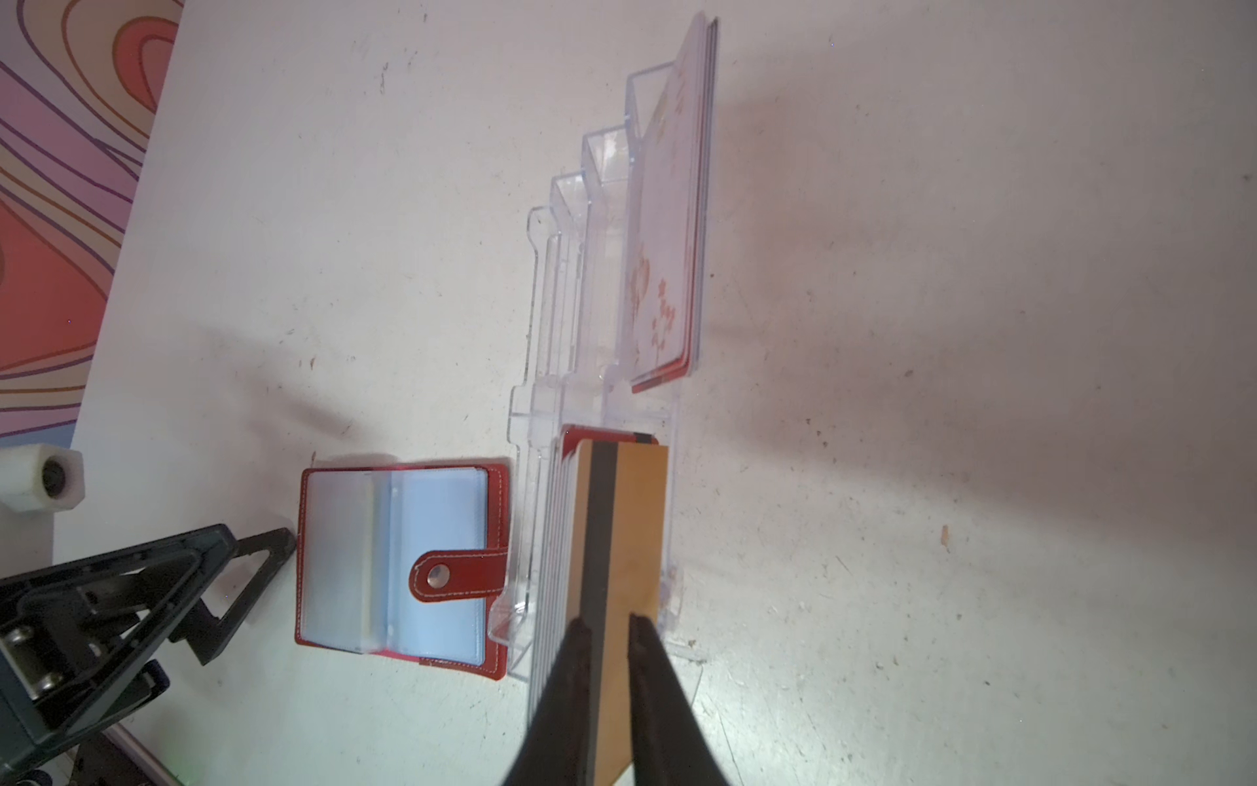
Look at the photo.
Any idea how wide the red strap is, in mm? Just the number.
21
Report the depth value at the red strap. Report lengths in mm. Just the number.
213
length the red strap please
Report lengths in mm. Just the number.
45
